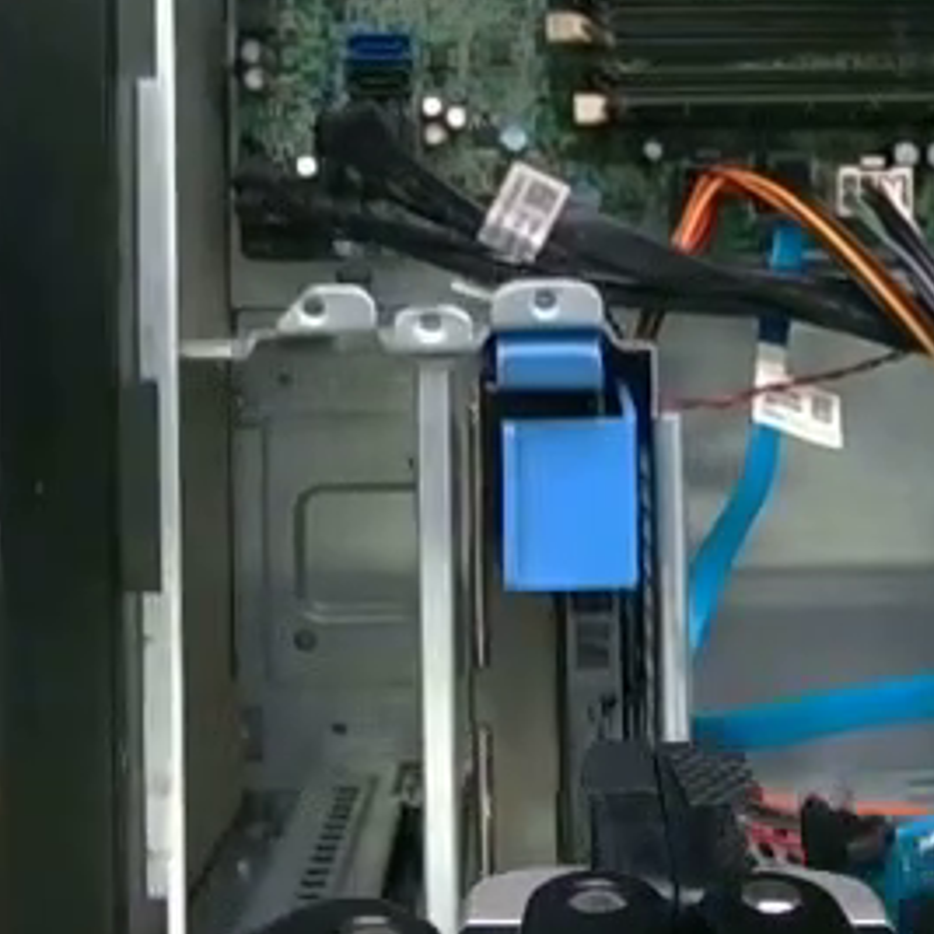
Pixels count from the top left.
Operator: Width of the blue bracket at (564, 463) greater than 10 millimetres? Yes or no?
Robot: Yes
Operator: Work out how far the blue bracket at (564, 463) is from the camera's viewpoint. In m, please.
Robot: The range from the camera to the blue bracket at (564, 463) is 0.217 metres.
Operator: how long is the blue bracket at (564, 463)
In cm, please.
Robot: The true length of the blue bracket at (564, 463), not its pixel size, is 4.0 centimetres.
